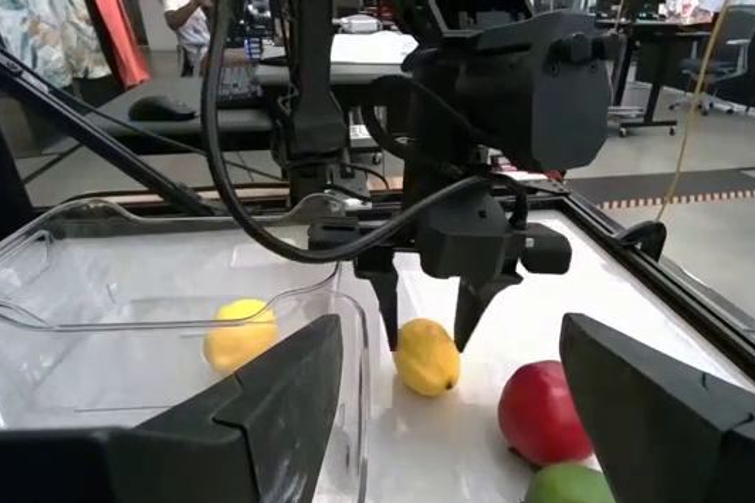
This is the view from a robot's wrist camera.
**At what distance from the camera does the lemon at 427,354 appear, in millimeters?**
Estimated at 360 mm.

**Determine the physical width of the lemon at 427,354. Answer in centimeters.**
Something like 5.1 cm.

